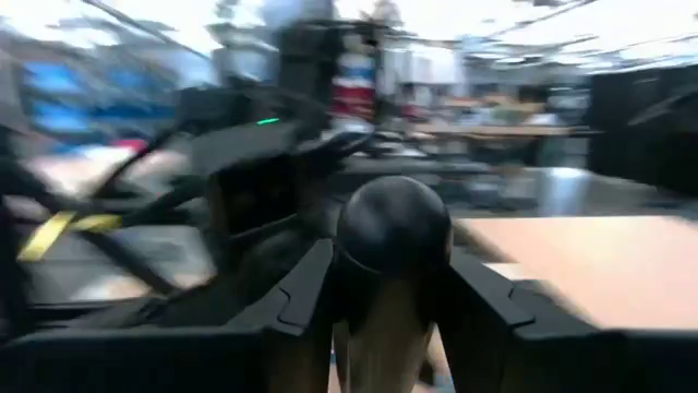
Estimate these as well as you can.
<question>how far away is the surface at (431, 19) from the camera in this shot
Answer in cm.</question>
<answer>Approx. 289 cm.</answer>
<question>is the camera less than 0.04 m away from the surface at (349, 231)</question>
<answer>No.</answer>
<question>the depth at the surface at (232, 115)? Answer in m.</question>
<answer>Approx. 0.22 m.</answer>
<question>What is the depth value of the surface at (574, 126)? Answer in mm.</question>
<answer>Approx. 2999 mm.</answer>
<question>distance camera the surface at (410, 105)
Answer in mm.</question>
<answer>Approx. 2769 mm.</answer>
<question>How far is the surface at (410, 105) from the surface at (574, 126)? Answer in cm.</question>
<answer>Approx. 146 cm.</answer>
